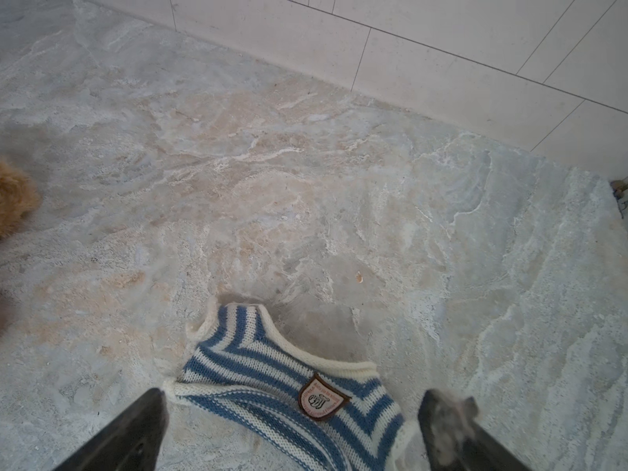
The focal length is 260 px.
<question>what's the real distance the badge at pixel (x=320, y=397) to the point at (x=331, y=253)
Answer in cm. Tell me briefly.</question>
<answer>Roughly 13 centimeters.</answer>
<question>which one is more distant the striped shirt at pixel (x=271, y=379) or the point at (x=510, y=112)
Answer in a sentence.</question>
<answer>The farther one is the point at (x=510, y=112).</answer>
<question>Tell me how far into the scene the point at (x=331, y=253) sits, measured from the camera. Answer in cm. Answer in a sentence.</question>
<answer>It's roughly 29 centimeters from the lens.</answer>
